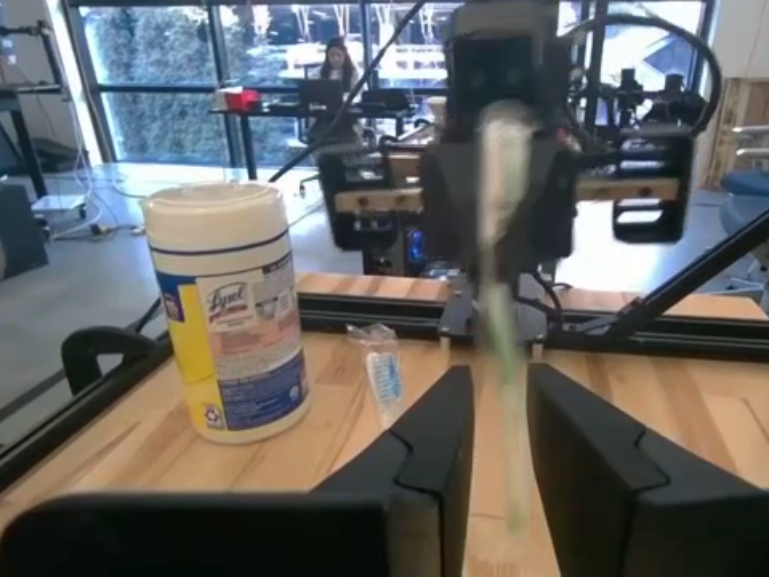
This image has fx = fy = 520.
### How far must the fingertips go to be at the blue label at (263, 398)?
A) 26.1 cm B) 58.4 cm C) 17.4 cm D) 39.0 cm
D

